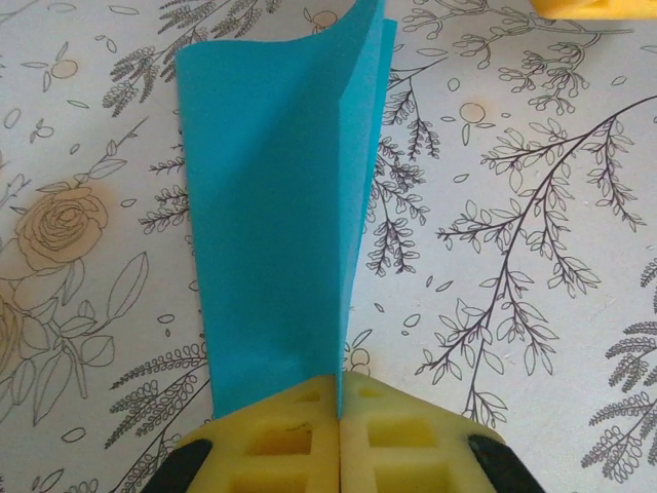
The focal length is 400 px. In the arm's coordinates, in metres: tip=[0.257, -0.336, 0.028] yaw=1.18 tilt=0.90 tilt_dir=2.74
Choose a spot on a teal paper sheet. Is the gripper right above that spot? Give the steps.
Teal paper sheet: at (281, 117)
Going straight down, the gripper lands at: (339, 397)
Offset right in the image ~ -0.018 m
Offset up in the image ~ 0.085 m
Image right, in the arm's axes = (cos(yaw), sin(yaw)) = (cos(1.18), sin(1.18)) = (0.381, 0.925)
Image up, in the arm's axes = (-sin(yaw), cos(yaw)) = (-0.925, 0.381)
Move = offset right * image right + offset up * image up = -0.018 * (0.381, 0.925) + 0.085 * (-0.925, 0.381) = (-0.085, 0.016) m
New position = tip + move = (0.257, -0.336) + (-0.085, 0.016) = (0.172, -0.320) m
Distance to move = sqrt((-0.085)**2 + 0.016**2) = 0.086 m
Lined up (within 0.02 m)? 0.086 >= 0.02, so no
